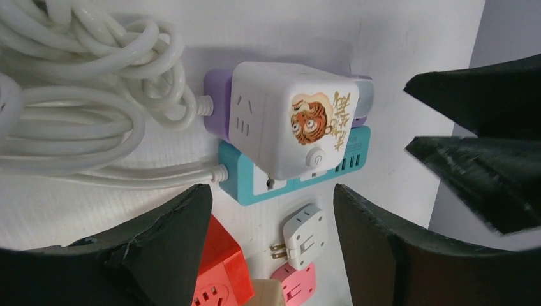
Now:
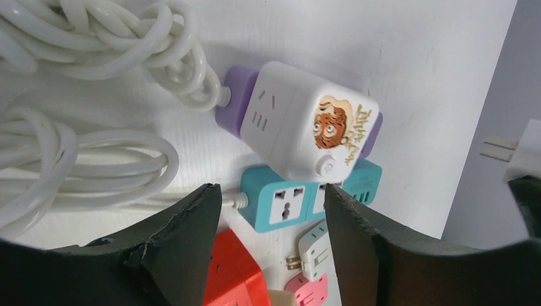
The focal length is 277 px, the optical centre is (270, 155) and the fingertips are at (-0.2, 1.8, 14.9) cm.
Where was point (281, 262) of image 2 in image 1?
[265, 250]
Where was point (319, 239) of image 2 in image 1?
[305, 223]
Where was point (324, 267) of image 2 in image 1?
[311, 255]
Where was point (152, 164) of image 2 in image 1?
[112, 127]
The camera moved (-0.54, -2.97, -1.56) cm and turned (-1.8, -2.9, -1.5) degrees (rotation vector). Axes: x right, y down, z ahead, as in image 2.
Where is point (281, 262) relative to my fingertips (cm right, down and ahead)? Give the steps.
Same point in image 1: (265, 250)
Lens distortion: small
With the camera's turn undone = (265, 250) rotated by (1.8, 2.9, 1.5) degrees = (277, 240)
Parallax in y = 240 - 262 = -22 px
Pixels from centre = 240 - 155 = 85 px
Depth = (focal length * move down - pixels from centre * move ahead) / parallax = (277 * (-2.97) - 85 * (-1.56)) / (-22) = (-822.69 - (-132.6)) / (-22) = -690.09 / (-22) = 31.4 cm
Right of the camera = (x - centre x) * depth / focal length = (281 - 270) * 31.4 / 277 = 1.2 cm
Down from the camera = (y - centre y) * depth / focal length = (262 - 155) * 31.4 / 277 = 12.1 cm
From the fingertips = (right, down, depth) - fingertips = (1.2, 12.1, 31.4) - (-0.2, 1.8, 14.9) = (1.4, 10.3, 16.5) cm
Would closing now pinch that exact spot? no
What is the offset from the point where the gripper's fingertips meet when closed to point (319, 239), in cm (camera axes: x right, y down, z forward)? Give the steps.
Same point in image 1: (305, 223)
Lens distortion: small
With the camera's turn undone = (305, 223) rotated by (1.8, 2.9, 1.5) degrees = (317, 215)
Parallax in y = 215 - 239 = -24 px
Pixels from centre = 215 - 155 = 60 px
Depth = (focal length * move down - pixels from centre * move ahead) / parallax = (277 * (-2.97) - 60 * (-1.56)) / (-24) = (-822.69 - (-93.6)) / (-24) = -729.09 / (-24) = 30.4 cm
Right of the camera = (x - centre x) * depth / focal length = (319 - 270) * 30.4 / 277 = 5.4 cm
Down from the camera = (y - centre y) * depth / focal length = (239 - 155) * 30.4 / 277 = 9.2 cm
From the fingertips = (right, down, depth) - fingertips = (5.4, 9.2, 30.4) - (-0.2, 1.8, 14.9) = (5.6, 7.4, 15.5) cm
Would closing now pinch that exact spot? no
